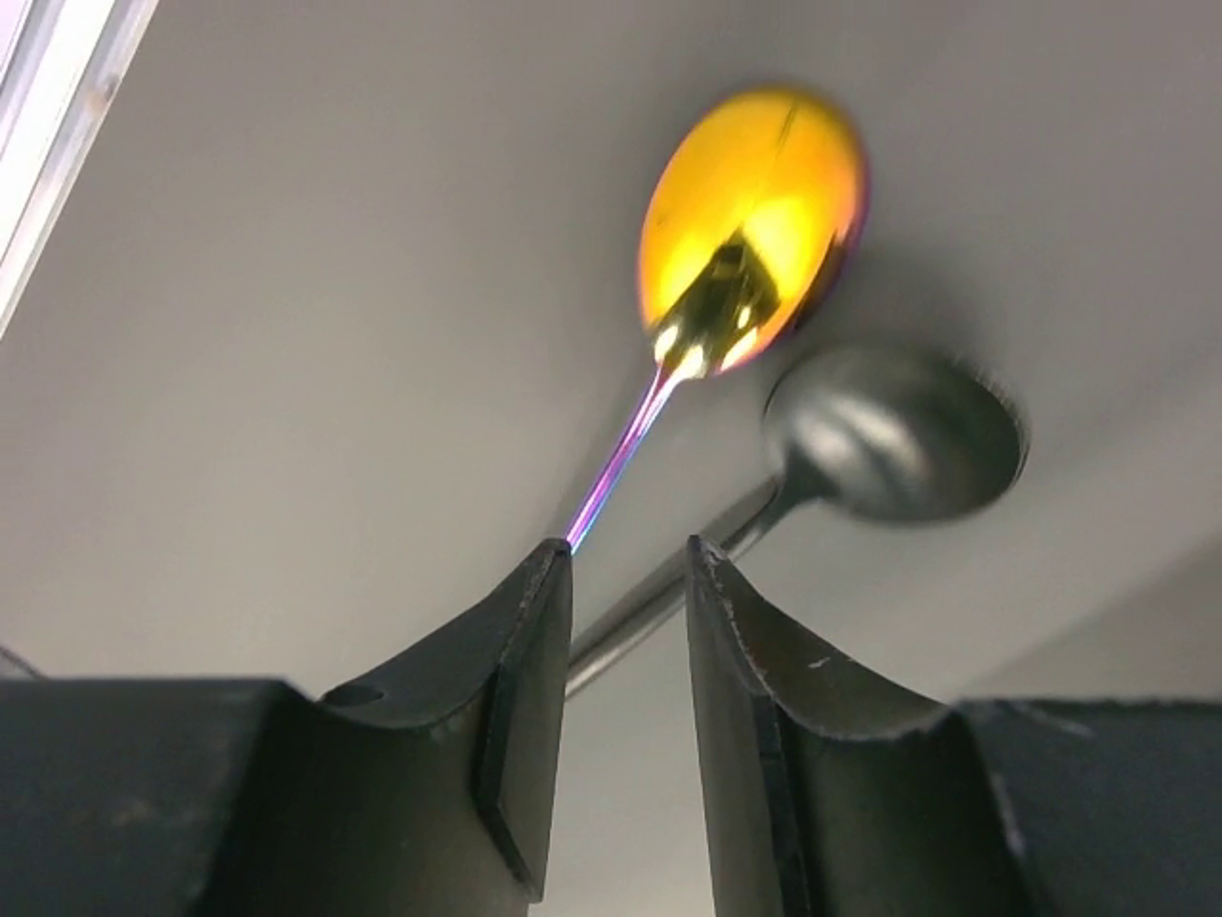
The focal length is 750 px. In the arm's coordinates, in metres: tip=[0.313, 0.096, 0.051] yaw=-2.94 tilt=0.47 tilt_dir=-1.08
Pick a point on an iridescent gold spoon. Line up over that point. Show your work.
Iridescent gold spoon: pixel (757, 209)
Where the gripper would land: (648, 480)
Error right in the image ≈ 0.022 m
Error up in the image ≈ 0.065 m
Image right, in the arm's axes = (cos(yaw), sin(yaw)) = (cos(-2.94), sin(-2.94)) = (-0.980, -0.200)
Image up, in the arm's axes = (-sin(yaw), cos(yaw)) = (0.200, -0.980)
Move = error right × image right + error up × image up = 0.022 × (-0.980, -0.200) + 0.065 × (0.200, -0.980) = (-0.009, -0.068) m
Target = tip + move = (0.313, 0.096) + (-0.009, -0.068) = (0.304, 0.028) m
Length of the move = √((-0.009)² + (-0.068)²) = 0.069 m
Lined up before the move (within 0.02 m)? 0.069 ≥ 0.02, so no
